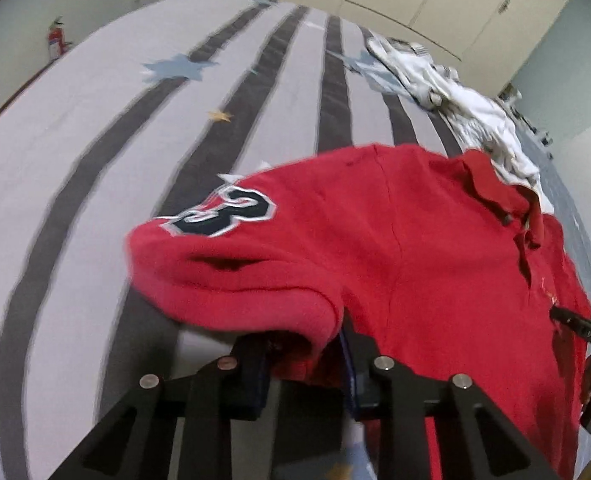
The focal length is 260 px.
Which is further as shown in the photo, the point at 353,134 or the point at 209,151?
the point at 353,134

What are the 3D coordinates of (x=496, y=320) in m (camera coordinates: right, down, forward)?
(0.182, 0.074, 0.174)

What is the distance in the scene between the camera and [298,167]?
0.592 ft

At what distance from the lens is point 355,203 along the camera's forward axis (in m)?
0.188

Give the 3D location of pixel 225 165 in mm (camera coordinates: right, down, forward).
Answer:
(-55, -57, 190)

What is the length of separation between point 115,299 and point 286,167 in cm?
14.2

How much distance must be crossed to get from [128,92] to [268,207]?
23.3cm

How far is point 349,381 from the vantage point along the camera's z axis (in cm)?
7.0

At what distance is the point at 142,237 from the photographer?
0.125 metres

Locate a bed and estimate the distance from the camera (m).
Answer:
(101,145), 0.168 m

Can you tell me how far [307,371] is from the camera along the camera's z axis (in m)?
0.110

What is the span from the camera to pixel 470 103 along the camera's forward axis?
0.362m

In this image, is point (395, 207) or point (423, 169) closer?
point (395, 207)

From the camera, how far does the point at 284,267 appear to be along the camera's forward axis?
0.097 meters

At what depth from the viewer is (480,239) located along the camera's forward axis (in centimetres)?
22.0

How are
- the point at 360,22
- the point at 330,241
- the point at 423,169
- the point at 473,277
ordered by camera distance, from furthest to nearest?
the point at 360,22
the point at 423,169
the point at 473,277
the point at 330,241

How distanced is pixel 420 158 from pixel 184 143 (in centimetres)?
23.4

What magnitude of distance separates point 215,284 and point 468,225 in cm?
24.8
